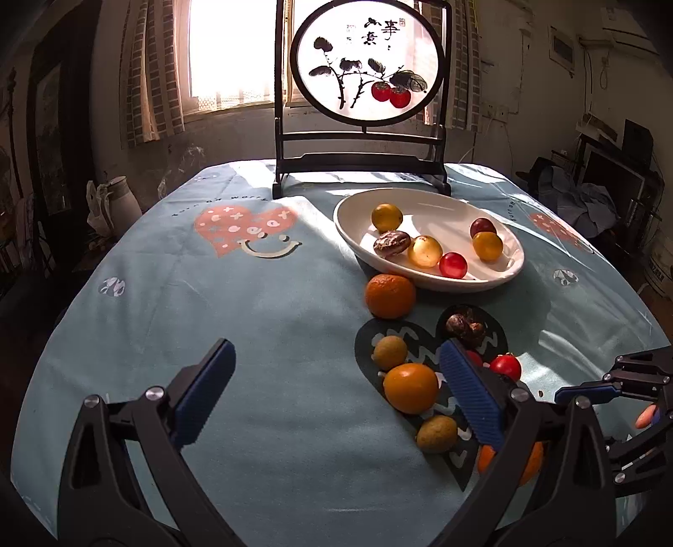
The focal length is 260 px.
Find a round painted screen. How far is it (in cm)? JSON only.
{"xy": [366, 72], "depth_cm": 39.8}
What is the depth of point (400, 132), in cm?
104.0
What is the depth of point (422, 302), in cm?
24.7
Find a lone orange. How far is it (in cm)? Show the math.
Pixel: (390, 296)
Opposite edges: (364, 295), (415, 298)
Size in the image = sqrt((415 - 364)^2 + (298 - 295)^2) = 51 px
Actual size: about 4.6 cm
Depth = focal length * actual size / size in the image = 260 * 4.6 / 51 = 23.5 cm
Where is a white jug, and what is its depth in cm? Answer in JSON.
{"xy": [122, 202], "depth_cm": 66.1}
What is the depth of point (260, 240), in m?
0.327
